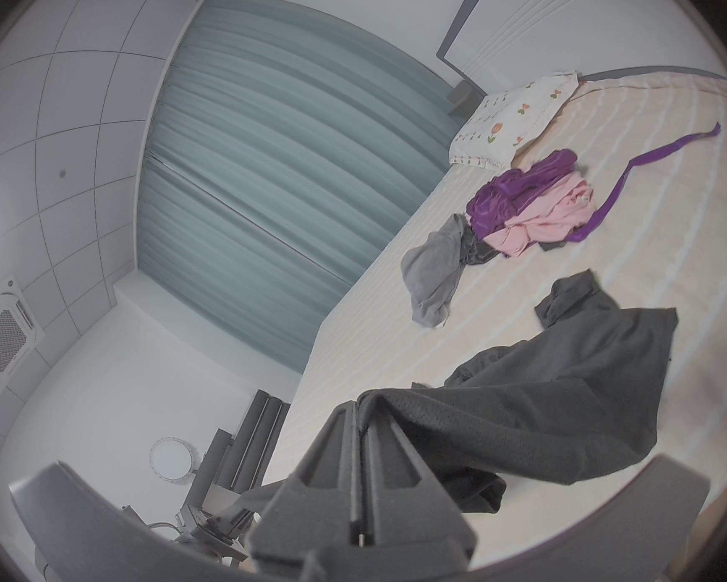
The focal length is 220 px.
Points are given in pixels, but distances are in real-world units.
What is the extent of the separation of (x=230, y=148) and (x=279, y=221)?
2.417ft

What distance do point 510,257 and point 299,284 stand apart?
1840mm

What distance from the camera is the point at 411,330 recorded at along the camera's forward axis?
23.04 inches

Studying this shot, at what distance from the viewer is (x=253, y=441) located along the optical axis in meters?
1.900

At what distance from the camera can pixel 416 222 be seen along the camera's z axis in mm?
1119

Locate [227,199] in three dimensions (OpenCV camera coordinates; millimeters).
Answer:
(-1163, -791, 1589)

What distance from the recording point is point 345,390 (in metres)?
0.705

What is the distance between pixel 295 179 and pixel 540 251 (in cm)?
161.5

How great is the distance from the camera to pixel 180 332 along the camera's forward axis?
211.5 centimetres

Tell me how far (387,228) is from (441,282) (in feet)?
3.976

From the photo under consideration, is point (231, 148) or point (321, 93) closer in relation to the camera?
point (321, 93)

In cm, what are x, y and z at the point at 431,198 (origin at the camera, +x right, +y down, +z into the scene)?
(37.6, -50.8, 112.0)

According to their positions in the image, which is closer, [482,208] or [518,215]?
[518,215]

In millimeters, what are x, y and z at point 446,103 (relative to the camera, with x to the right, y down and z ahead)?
(567, -1246, 1120)

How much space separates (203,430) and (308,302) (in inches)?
79.02

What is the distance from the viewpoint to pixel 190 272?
206.2cm

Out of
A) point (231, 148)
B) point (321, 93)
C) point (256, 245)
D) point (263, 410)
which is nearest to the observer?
point (321, 93)

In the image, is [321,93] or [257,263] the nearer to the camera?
[321,93]

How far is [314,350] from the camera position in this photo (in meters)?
1.482

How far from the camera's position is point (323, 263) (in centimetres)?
185.2

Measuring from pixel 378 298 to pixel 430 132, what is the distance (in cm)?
120.3

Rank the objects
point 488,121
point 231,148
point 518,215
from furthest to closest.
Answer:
point 231,148
point 488,121
point 518,215

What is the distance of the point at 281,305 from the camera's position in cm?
216.5
